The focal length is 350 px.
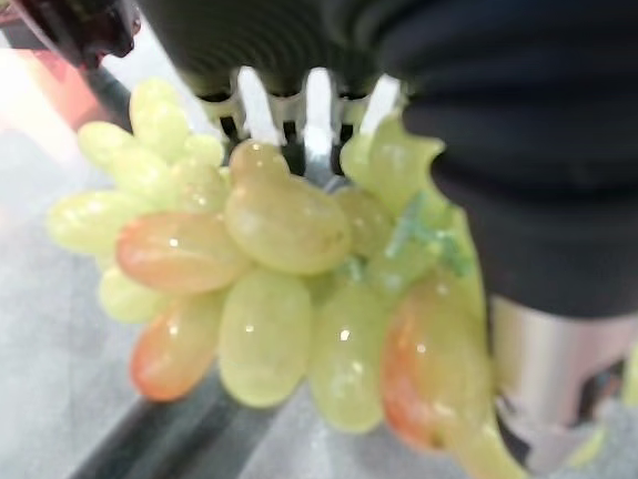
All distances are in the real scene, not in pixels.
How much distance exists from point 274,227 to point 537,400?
66 mm

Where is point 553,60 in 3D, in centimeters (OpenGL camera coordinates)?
(2.9, 2.2, -4.4)

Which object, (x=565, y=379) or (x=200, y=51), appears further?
(x=200, y=51)

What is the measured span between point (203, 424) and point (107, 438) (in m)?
0.043

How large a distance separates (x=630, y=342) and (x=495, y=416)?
1.22 inches

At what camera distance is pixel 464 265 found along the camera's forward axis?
0.337ft

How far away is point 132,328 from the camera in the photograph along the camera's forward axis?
16.4 centimetres

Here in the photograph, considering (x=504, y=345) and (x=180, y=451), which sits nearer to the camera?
(x=504, y=345)

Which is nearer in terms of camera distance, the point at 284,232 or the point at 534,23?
the point at 534,23

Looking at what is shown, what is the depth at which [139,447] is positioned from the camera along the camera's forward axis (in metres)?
0.127

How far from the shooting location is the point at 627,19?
0.039 metres

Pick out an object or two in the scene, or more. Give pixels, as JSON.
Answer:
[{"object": "fruit", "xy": [285, 302]}]

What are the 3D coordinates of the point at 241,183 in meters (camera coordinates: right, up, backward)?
(-0.021, 0.015, -0.093)

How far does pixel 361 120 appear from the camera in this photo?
13.1 centimetres

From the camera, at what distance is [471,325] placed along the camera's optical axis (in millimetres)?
87

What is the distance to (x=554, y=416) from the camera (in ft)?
0.216

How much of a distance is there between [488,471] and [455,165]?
2.70 inches

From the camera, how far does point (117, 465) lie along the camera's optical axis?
0.125 m
